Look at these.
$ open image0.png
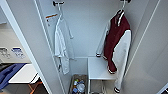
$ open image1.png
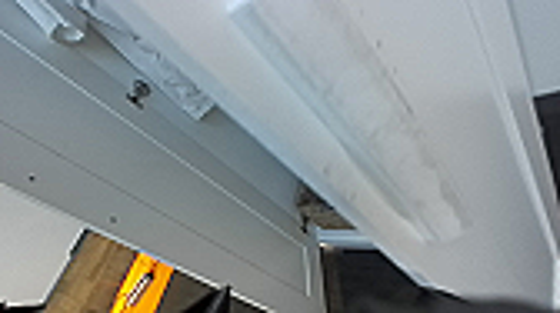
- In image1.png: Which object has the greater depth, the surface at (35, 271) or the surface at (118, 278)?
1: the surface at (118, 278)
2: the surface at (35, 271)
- 1
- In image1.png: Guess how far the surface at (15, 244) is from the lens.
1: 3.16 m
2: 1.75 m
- 2
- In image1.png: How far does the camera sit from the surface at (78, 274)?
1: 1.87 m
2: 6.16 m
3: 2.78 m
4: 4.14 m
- 3
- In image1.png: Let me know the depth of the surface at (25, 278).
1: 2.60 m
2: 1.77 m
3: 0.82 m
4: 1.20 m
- 2
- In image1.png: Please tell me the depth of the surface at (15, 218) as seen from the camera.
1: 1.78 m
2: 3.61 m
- 1
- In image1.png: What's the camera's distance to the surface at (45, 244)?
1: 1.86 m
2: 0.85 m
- 1
